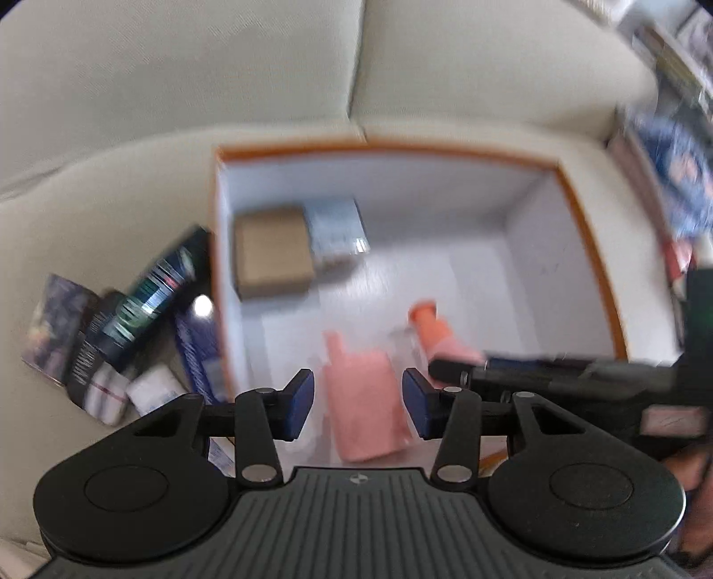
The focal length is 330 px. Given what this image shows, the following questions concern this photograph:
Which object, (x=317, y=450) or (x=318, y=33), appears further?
(x=318, y=33)

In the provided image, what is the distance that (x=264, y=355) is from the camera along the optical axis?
24.5 cm

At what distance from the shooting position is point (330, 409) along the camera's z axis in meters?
0.230

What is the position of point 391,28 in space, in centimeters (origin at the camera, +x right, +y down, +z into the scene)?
(4.0, -32.6, 30.0)

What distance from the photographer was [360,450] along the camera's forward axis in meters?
0.216

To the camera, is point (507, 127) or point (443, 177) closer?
point (443, 177)

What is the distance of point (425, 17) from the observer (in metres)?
0.293

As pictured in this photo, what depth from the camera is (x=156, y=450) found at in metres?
0.061

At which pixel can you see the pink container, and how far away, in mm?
(366, 401), 230 mm

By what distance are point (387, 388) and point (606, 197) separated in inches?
20.84

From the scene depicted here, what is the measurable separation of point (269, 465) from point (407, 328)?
22.1cm

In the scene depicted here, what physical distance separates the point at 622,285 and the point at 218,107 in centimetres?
59.9

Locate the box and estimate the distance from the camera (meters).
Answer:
(586, 234), 0.232 meters

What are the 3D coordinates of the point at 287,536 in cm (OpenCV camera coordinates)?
(-1.2, 4.0, 4.5)

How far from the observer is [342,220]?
0.811ft

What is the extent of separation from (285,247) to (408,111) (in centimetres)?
31.0

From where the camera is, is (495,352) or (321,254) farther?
(495,352)

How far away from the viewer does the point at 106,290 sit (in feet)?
0.754

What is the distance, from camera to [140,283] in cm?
20.1
